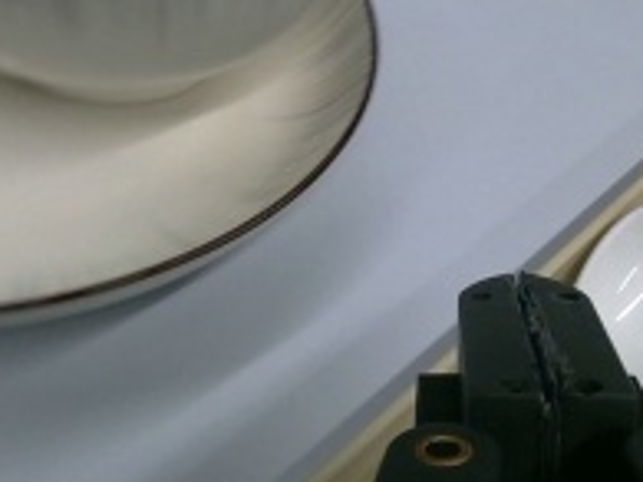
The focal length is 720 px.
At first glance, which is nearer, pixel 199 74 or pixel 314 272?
pixel 199 74

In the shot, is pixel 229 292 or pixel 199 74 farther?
pixel 229 292

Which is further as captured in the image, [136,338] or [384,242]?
[384,242]

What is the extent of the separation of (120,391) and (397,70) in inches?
5.35

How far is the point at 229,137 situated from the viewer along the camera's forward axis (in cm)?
19.4

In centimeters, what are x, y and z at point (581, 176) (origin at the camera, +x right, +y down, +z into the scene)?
(8.2, -2.1, 21.7)

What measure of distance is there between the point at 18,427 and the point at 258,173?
76 mm

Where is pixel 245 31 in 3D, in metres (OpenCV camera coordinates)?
(-0.014, -0.041, 0.150)

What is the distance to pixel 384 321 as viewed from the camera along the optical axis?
0.177 meters

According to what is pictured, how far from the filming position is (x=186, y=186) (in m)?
0.182

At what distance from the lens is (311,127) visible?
188mm

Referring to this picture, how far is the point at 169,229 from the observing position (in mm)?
171

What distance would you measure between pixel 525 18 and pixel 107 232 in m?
0.178

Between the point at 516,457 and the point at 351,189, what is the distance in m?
0.137

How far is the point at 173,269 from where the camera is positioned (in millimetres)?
140

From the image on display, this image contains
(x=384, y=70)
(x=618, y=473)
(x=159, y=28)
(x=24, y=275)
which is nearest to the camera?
(x=618, y=473)

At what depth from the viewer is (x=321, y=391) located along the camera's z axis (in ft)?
0.537

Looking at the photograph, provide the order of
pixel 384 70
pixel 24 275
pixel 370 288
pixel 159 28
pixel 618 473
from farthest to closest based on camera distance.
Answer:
pixel 384 70
pixel 370 288
pixel 24 275
pixel 159 28
pixel 618 473

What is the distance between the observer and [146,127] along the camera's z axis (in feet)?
0.635

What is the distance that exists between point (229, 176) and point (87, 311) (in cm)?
4.5

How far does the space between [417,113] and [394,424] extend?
0.114 meters

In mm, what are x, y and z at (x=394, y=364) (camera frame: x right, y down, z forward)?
(17, 29, 169)

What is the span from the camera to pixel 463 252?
0.194m
